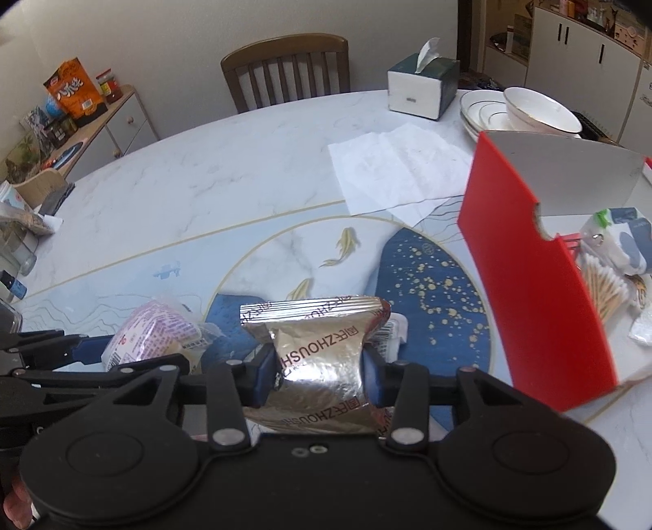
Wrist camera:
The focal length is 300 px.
which of the point at (364, 127) and the point at (304, 212) does the camera see from farther away
1: the point at (364, 127) 2: the point at (304, 212)
1
Tell me by how much the point at (513, 90) is farther from the camera than the point at (532, 233).
1: 13 cm 2: 57 cm 3: 27 cm
1
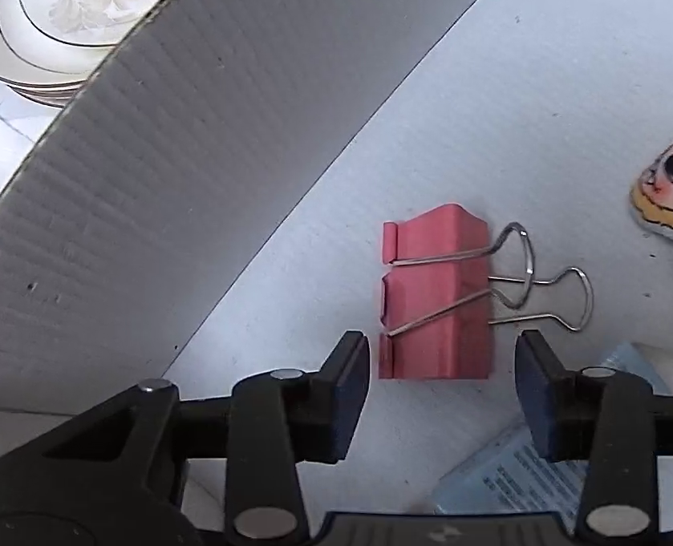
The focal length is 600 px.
which of the point at (155, 146) and the point at (571, 163) does the camera see from farther away
1: the point at (571, 163) 2: the point at (155, 146)
1
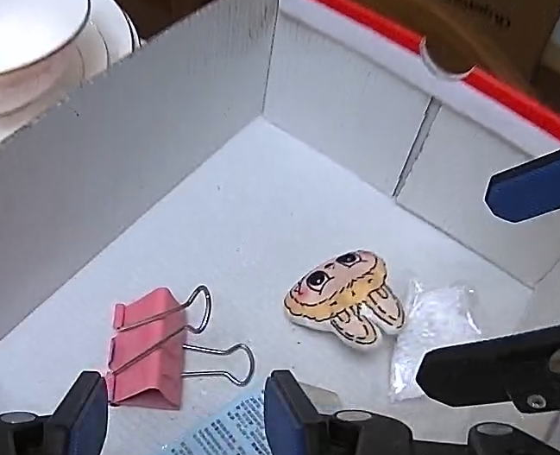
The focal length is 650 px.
which of the point at (179, 395) and the point at (193, 152) does the camera see from farther away
1: the point at (193, 152) 2: the point at (179, 395)
1
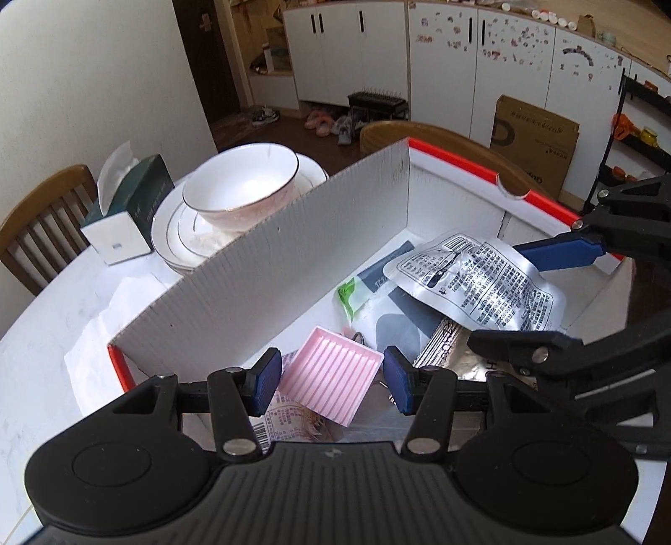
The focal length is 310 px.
which of the point at (472, 387) and the point at (123, 166) does the camera see from farther away
1: the point at (472, 387) 2: the point at (123, 166)
2
